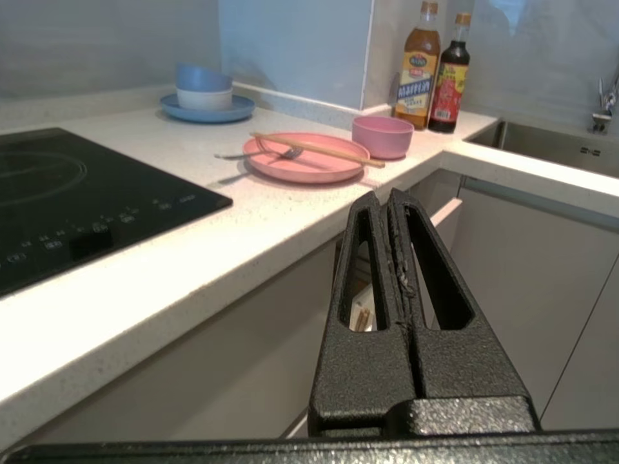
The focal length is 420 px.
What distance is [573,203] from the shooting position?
71.1 cm

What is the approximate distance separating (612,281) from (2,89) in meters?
1.136

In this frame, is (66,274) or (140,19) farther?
(140,19)

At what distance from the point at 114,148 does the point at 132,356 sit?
0.444 m

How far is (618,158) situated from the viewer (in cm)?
104.2

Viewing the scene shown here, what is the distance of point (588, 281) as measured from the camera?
75.2cm

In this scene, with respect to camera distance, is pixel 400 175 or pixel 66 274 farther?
pixel 400 175

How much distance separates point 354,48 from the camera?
843 millimetres

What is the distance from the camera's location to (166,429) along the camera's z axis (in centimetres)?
46.3

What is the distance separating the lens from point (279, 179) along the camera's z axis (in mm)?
611

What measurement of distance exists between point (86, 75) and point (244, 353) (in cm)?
65.2

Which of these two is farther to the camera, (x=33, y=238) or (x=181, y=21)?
(x=181, y=21)

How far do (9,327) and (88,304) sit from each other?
0.050m

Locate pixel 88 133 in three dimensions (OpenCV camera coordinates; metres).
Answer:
(-0.374, -0.168, 0.740)

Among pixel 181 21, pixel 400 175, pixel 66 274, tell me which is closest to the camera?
pixel 66 274

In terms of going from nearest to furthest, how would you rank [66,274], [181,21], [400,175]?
[66,274] < [400,175] < [181,21]

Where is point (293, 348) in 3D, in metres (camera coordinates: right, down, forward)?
(-0.023, 0.177, 0.631)

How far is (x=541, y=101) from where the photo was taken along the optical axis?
46.76 inches

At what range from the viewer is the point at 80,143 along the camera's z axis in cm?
67.5

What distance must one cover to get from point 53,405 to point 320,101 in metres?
0.798

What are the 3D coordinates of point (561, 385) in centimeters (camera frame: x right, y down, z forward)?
(55.4, 33.7, 85.5)

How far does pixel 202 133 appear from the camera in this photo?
0.785 meters

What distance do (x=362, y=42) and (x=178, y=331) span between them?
2.271ft
